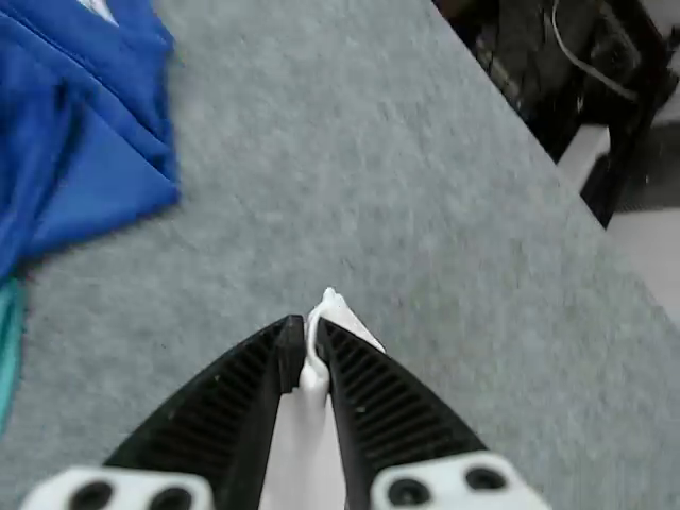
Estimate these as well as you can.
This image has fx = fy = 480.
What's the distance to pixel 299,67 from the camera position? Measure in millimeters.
Approx. 273 millimeters
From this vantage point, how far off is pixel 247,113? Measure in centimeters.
Approx. 26.0 centimeters
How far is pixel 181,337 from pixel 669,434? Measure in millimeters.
Approx. 413 millimeters
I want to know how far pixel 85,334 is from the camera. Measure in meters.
Approx. 0.225 meters
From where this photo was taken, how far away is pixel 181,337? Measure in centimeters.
Approx. 24.3 centimeters
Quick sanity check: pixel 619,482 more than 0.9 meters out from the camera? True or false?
False
